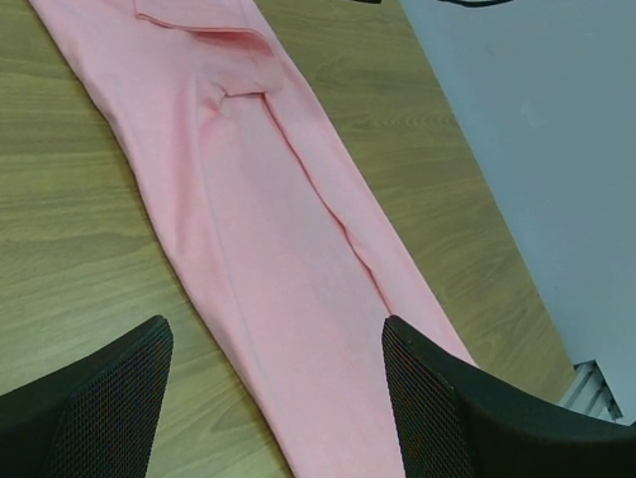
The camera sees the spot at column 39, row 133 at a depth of 30.1 centimeters.
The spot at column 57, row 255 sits 27.9 centimeters from the camera.
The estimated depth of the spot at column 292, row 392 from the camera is 35.3 centimeters.
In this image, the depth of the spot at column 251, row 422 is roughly 32.3 centimeters.
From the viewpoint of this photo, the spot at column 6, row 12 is 31.9 centimeters away.
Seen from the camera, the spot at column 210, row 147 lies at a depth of 38.9 centimeters.
